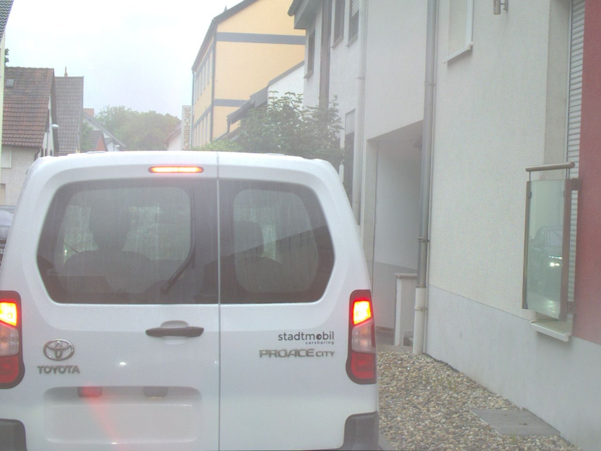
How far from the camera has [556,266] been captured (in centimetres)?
923

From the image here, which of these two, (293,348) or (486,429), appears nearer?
(293,348)

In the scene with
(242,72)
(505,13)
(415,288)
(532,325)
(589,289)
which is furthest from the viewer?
(242,72)

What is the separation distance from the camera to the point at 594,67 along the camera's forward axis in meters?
8.98

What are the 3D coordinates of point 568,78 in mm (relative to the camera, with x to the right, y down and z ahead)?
(1952, -1062, 9343)

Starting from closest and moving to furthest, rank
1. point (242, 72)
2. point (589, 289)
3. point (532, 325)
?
point (589, 289) < point (532, 325) < point (242, 72)

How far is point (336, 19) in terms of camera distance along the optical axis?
2712 cm

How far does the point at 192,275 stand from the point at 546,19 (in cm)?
517

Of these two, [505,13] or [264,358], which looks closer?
[264,358]

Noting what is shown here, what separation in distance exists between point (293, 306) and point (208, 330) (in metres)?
0.38

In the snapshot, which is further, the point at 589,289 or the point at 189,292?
the point at 589,289

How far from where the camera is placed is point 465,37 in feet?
43.2

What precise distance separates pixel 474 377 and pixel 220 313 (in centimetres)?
671

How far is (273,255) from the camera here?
5.61 m

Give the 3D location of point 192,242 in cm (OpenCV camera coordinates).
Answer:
(-46, 7, 550)

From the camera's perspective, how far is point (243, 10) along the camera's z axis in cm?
5408

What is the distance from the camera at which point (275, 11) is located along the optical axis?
5422 centimetres

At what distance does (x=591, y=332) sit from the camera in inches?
328

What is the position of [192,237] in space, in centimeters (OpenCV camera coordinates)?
(-46, 5, 551)

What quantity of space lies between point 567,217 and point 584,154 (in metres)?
0.48

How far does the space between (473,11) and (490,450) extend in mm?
6001

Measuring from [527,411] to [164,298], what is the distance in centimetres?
502

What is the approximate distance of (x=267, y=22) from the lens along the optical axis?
54185 mm
